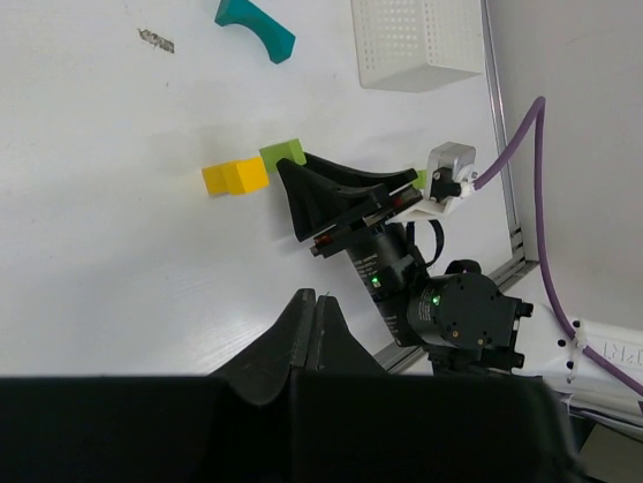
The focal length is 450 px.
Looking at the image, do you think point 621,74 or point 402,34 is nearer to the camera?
point 402,34

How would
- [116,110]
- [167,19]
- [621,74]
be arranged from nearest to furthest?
[116,110]
[167,19]
[621,74]

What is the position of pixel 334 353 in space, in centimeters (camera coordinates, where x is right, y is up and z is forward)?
(0.3, -2.3, 9.1)

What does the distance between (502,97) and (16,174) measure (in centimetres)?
75.1

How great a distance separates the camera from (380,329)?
1.900ft

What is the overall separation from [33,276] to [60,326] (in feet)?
0.140

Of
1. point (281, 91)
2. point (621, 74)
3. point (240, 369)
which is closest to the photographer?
point (240, 369)

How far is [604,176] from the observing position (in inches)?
29.29

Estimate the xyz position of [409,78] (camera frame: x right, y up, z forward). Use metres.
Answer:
(0.105, 0.192, 0.536)

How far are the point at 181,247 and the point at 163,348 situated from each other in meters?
0.090

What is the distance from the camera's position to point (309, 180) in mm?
407

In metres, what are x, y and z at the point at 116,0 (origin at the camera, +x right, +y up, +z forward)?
(-0.165, 0.195, 0.372)

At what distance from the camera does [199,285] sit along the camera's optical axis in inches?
16.48

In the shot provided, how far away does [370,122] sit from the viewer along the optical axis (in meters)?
0.566

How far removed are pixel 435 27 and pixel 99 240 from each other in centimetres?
39.8

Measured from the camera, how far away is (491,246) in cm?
76.5

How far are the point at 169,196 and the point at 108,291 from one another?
0.094 metres

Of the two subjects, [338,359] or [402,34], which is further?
[402,34]

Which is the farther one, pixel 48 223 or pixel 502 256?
pixel 502 256

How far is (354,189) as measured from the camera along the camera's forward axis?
377mm

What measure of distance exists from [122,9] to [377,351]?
451 millimetres

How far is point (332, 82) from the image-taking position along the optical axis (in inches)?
20.64

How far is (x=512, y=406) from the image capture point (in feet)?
0.105
